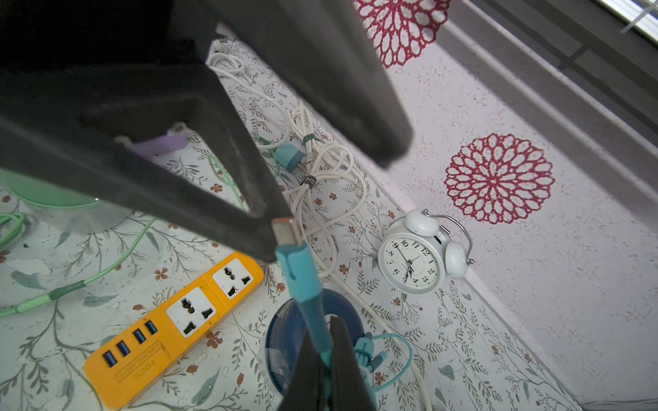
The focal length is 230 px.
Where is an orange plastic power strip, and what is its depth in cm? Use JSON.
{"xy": [124, 367], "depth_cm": 19.6}
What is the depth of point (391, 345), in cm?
34.6
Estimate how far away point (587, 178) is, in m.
0.372
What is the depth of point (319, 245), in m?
0.386
